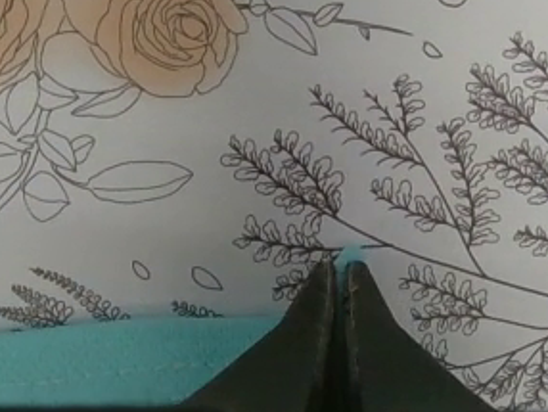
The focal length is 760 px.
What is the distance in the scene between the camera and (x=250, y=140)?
14.9 centimetres

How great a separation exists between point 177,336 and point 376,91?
6.4 cm

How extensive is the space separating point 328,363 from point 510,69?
0.259 feet

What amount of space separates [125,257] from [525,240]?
81 millimetres

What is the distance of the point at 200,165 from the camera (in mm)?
151

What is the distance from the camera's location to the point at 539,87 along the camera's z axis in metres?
0.144

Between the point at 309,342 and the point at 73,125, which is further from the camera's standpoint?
the point at 73,125

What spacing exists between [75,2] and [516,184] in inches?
3.66

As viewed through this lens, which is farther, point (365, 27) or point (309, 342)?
point (365, 27)

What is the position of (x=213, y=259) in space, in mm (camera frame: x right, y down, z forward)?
(-12, 11, 154)

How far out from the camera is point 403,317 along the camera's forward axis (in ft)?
0.506

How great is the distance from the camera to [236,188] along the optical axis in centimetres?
15.1

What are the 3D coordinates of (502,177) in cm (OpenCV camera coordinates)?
(4.6, -0.6, 14.8)

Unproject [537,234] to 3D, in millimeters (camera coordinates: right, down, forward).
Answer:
(54, 6, 150)

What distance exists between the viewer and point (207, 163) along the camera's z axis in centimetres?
15.0

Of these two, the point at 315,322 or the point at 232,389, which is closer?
the point at 232,389

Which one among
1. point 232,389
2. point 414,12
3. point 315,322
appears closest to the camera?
point 232,389

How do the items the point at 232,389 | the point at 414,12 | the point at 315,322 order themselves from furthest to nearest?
the point at 414,12 → the point at 315,322 → the point at 232,389

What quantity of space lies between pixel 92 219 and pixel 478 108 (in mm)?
79

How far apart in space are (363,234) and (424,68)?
0.035 meters

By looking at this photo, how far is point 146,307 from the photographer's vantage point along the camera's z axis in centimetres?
15.6

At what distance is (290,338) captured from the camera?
4.05 inches

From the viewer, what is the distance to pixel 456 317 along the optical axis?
15.4 centimetres
